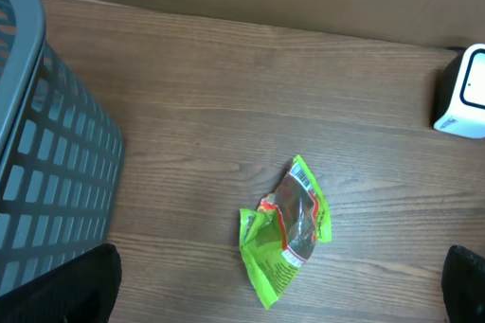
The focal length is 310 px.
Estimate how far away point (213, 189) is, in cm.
47.1
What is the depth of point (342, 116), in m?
0.511
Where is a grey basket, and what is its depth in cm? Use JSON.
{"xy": [47, 139], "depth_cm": 27.4}
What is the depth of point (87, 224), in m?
0.373
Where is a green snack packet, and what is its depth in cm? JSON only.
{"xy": [283, 227], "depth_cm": 40.5}
